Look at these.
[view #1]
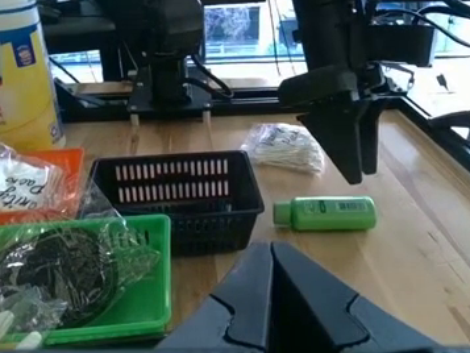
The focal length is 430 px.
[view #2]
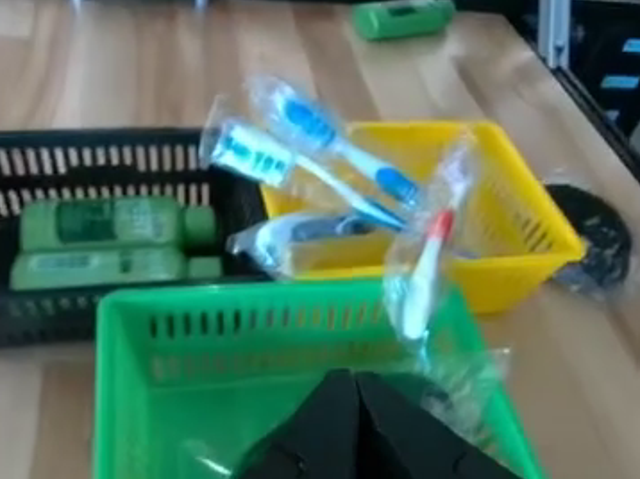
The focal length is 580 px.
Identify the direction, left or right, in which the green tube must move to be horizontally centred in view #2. right
